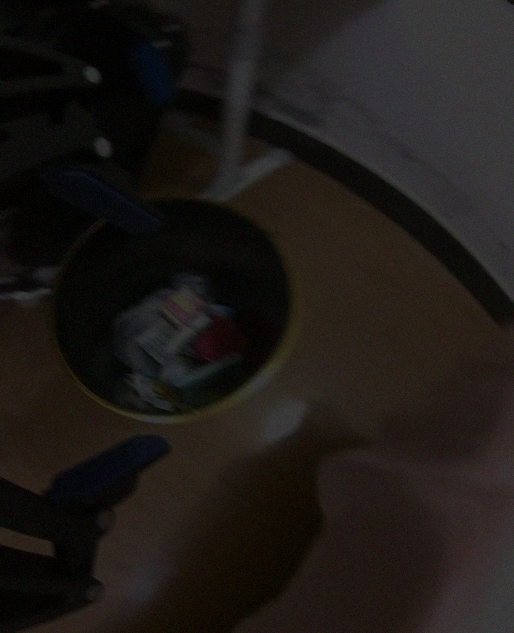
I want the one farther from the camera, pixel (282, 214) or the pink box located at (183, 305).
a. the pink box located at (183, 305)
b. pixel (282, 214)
b. pixel (282, 214)
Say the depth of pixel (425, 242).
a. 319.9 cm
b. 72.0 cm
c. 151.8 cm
b. 72.0 cm
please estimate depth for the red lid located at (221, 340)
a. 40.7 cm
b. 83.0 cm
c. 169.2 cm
a. 40.7 cm
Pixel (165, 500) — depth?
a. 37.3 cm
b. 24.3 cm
a. 37.3 cm
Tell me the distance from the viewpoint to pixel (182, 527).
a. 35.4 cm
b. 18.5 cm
a. 35.4 cm
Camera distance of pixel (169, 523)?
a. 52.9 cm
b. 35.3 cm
b. 35.3 cm
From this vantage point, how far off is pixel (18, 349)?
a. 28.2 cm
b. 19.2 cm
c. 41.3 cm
c. 41.3 cm
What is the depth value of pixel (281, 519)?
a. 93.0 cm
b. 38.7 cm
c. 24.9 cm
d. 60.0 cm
b. 38.7 cm
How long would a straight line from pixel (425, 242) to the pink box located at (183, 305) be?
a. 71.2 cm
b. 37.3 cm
a. 71.2 cm
